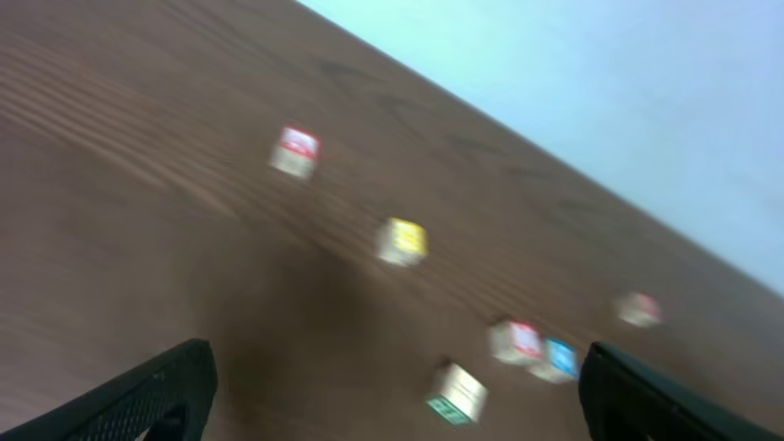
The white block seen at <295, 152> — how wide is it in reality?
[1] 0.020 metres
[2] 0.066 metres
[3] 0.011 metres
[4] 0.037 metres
4
